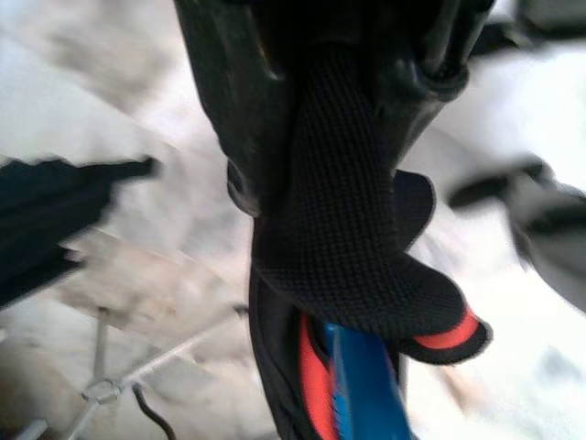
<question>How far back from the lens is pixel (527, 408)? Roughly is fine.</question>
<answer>90 cm</answer>
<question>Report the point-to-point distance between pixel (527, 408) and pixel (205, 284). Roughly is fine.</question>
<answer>86 cm</answer>
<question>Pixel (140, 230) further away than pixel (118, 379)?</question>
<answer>Yes</answer>
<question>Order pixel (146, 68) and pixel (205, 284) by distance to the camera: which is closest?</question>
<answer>Pixel (146, 68)</answer>
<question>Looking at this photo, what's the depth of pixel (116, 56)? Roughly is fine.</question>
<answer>83 cm</answer>
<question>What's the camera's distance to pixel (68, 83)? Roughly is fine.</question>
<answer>86 cm</answer>
